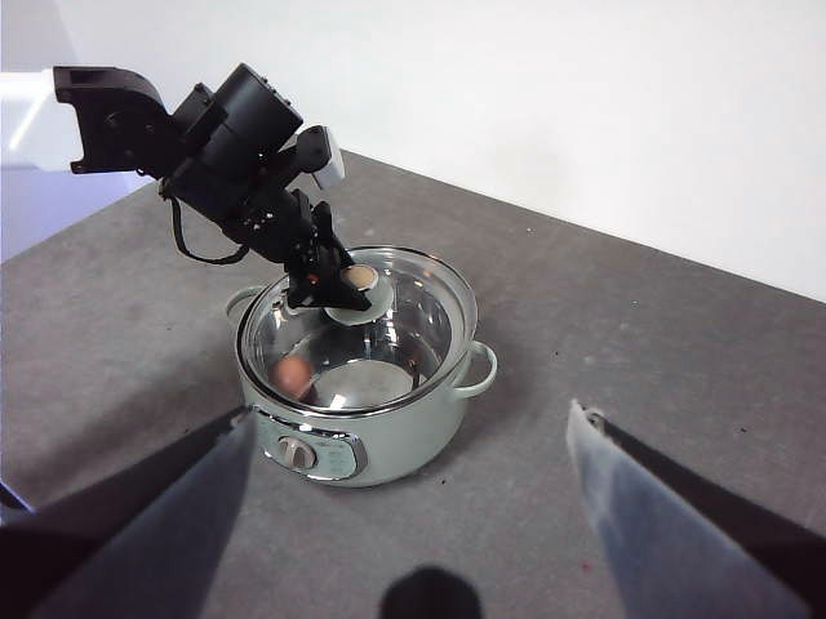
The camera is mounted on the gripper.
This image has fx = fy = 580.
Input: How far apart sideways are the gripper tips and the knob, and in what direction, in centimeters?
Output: 11.4 centimeters left
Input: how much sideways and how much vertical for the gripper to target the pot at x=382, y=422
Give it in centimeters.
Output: 3.6 centimeters left, 21.2 centimeters down
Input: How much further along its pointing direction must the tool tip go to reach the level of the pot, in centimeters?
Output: 33.4 centimeters
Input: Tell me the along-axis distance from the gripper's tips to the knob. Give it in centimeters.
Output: 33.2 centimeters
